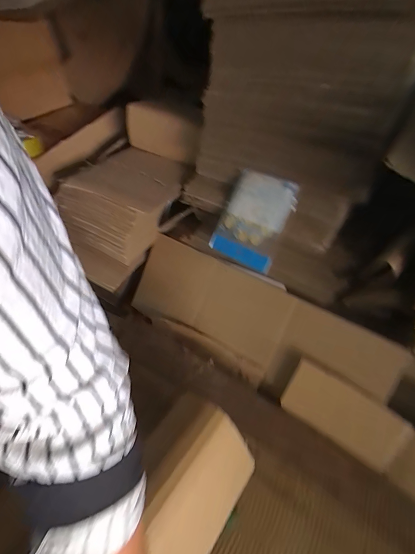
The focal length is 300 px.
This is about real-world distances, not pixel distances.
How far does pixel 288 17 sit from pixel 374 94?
151 mm

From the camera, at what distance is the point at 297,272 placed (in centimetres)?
60.9

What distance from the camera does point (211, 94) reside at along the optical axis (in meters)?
0.587

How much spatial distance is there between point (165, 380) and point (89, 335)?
399 millimetres

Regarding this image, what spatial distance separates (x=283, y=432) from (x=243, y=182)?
462 millimetres

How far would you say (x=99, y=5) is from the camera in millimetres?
1027

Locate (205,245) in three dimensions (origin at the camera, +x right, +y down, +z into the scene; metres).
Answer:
(-0.005, -0.074, 0.705)

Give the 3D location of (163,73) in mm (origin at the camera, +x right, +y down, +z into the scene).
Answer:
(-194, -905, 1333)

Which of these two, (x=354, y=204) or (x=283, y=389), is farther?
(x=283, y=389)

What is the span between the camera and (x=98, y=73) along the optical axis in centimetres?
109.7

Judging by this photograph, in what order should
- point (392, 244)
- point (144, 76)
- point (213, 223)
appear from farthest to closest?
point (144, 76) > point (213, 223) > point (392, 244)

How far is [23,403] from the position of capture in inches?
7.75

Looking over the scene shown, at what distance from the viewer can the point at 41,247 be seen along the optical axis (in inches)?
7.08

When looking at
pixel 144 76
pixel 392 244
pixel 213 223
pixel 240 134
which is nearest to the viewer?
pixel 392 244

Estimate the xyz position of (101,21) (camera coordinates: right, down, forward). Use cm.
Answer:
(-37.0, -89.3, 104.6)

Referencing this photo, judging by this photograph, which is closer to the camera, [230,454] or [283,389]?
[230,454]

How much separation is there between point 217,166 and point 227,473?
0.548 metres

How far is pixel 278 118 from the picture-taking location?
0.500 metres

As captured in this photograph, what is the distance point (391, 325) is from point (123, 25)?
3.993 ft

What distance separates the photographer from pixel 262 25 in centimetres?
38.7

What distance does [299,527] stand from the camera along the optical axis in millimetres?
416

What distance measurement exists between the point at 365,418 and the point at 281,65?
1.861 ft

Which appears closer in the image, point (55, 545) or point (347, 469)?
point (55, 545)
